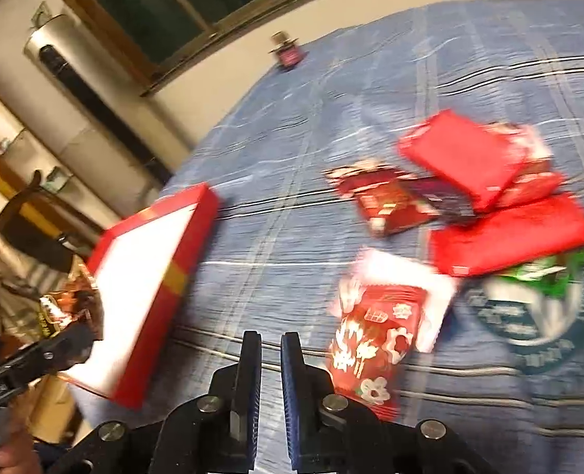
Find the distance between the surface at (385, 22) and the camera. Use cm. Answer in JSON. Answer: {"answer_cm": 47.9}
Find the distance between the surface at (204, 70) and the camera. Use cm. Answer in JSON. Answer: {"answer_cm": 165.8}
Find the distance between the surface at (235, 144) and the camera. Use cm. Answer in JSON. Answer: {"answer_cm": 50.2}
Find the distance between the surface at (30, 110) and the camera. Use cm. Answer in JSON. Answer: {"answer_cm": 142.7}
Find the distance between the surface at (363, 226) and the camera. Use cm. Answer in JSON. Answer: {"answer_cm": 25.3}
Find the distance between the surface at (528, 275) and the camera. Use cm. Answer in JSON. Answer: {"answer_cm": 14.5}
